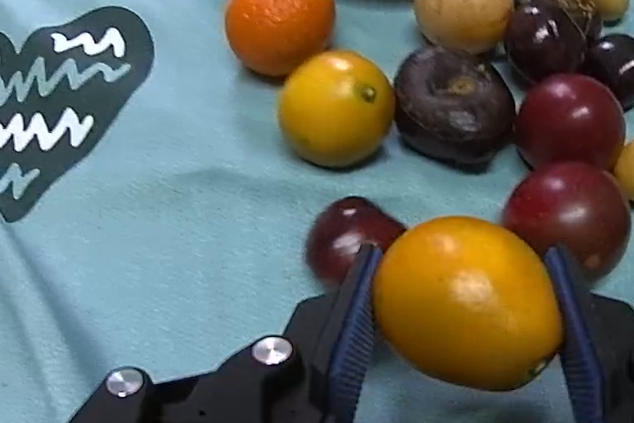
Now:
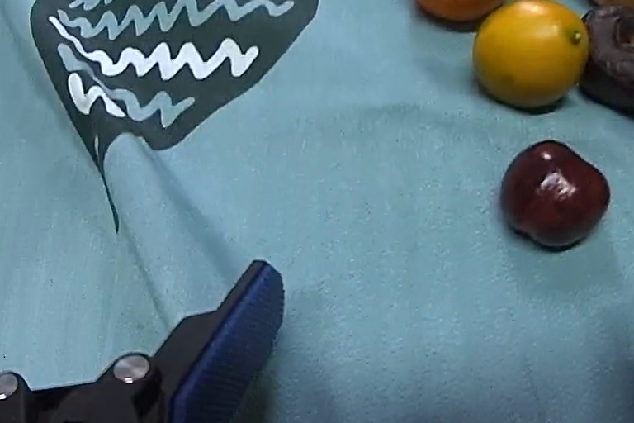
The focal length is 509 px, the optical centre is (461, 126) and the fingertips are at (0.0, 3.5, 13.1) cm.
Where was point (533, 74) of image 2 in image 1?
[328, 135]
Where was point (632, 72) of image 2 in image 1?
[445, 122]
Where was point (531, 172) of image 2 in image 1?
[331, 236]
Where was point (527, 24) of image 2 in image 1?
[318, 83]
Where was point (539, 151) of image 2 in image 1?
[340, 213]
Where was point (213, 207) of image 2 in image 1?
[54, 276]
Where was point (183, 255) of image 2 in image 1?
[34, 320]
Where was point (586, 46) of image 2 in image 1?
[388, 100]
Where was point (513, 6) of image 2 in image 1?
[314, 62]
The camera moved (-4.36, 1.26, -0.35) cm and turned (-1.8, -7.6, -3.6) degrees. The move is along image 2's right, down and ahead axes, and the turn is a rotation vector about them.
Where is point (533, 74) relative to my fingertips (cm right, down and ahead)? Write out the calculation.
Same point in image 1: (328, 135)
Lens distortion: small
Corrected for the turn = (328, 135) rotated by (1.8, 7.6, 3.6) degrees = (398, 113)
Shift in x = 398 − 533 = -135 px
Pixels from centre = 398 − 461 = -63 px
Depth = (focal length × move right − pixels from centre × move ahead) ÷ shift = (509 × (-4.36) − (-63) × (-0.35)) ÷ (-135) = (-2219.24 − 22.05) ÷ (-135) = -2241.29 ÷ (-135) = 16.6 cm
Right of the camera = (x − centre x) × depth ÷ focal length = (533 − 461) × 16.6 ÷ 509 = 2.3 cm
Down from the camera = (y − centre y) × depth ÷ focal length = (74 − 126) × 16.6 ÷ 509 = -1.7 cm
Offset = (right, down, depth) − fingertips = (2.3, -1.7, 16.6) − (0.0, 3.5, 13.1) = (2.3, -5.2, 3.5) cm
If I closed now, would that point be between the fingertips? no
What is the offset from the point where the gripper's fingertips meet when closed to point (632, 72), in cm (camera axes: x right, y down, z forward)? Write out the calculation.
Same point in image 1: (445, 122)
Lens distortion: small
Corrected for the turn = (445, 122) rotated by (1.8, 7.6, 3.6) degrees = (513, 107)
Shift in x = 513 − 632 = -119 px
Pixels from centre = 513 − 461 = 52 px
Depth = (focal length × move right − pixels from centre × move ahead) ÷ shift = (509 × (-4.36) − 52 × (-0.35)) ÷ (-119) = (-2219.24 − (-18.2)) ÷ (-119) = -2201.04 ÷ (-119) = 18.5 cm
Right of the camera ≈ 6.5 cm
Down from the camera ≈ -2.1 cm
Offset = (right, down, depth) − fingertips = (6.5, -2.1, 18.5) − (0.0, 3.5, 13.1) = (6.5, -5.6, 5.4) cm
If I closed now, would that point be between the fingertips? no
